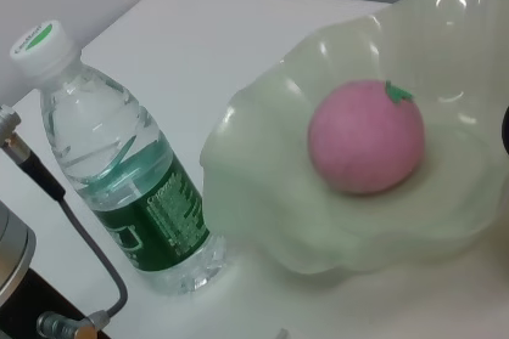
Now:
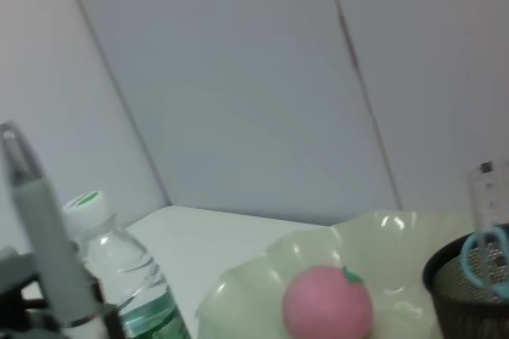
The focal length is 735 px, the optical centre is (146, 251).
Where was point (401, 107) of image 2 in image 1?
out of view
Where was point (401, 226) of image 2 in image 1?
[463, 5]
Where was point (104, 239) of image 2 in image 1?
[71, 90]
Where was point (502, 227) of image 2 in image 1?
out of view
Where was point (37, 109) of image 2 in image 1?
out of view
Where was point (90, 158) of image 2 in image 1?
out of view
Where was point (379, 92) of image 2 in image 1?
out of view
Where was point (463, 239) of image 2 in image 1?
out of view
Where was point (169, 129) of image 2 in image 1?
out of view
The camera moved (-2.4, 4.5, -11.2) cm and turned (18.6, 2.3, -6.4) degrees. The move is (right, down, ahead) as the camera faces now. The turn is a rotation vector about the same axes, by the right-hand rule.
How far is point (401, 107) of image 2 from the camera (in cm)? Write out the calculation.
Match in image 1: out of view, so can't triangulate
Depth by eye ≈ 60.3 cm
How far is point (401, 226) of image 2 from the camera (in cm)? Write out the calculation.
Match in image 1: (463, 5)
Lens distortion: too large to triangulate
Depth by eye ≈ 57.3 cm
